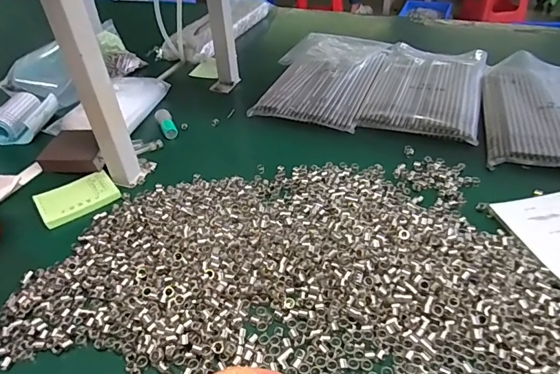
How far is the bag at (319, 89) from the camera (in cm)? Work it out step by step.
Opposite edges: (247, 115), (391, 44)
Physical size ≈ 29.9 cm
Size in pixels = sqrt((391 - 247)^2 + (115 - 44)^2) = 161 px
Focal length ≈ 430 px
Depth = focal length * physical size / size in pixels = 430 * 29.9 / 161 = 79.9 cm
